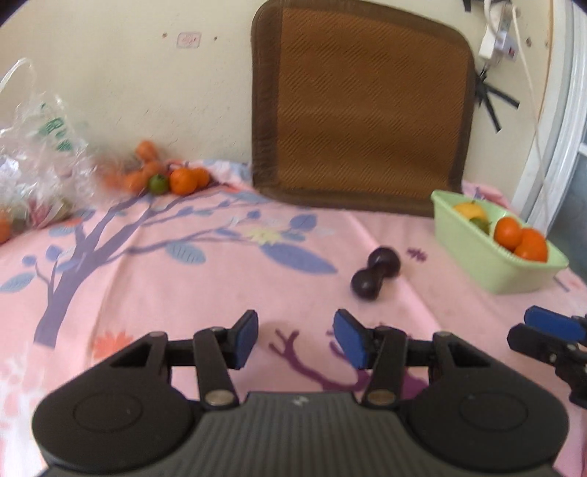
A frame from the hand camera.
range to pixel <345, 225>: 30.6 centimeters.
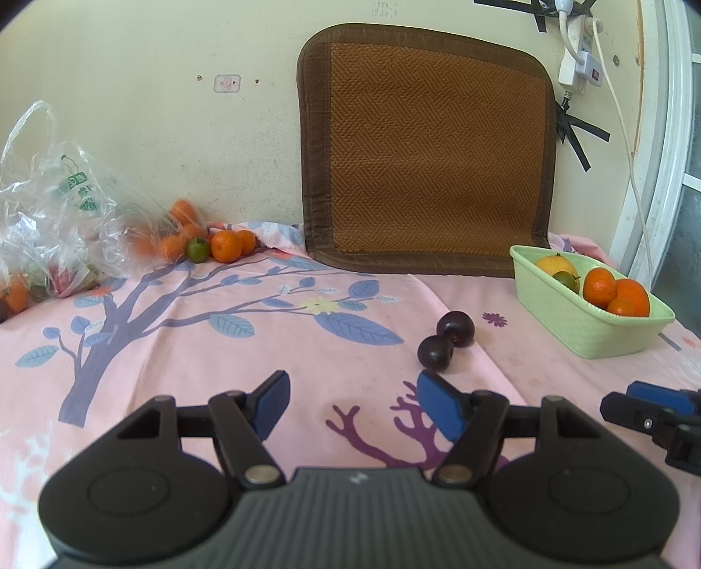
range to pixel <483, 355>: 22.5 centimeters.
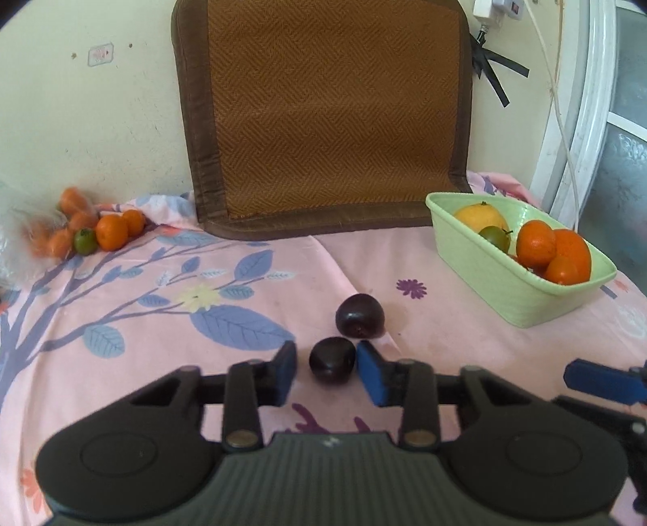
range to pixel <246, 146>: 31.0 centimeters.
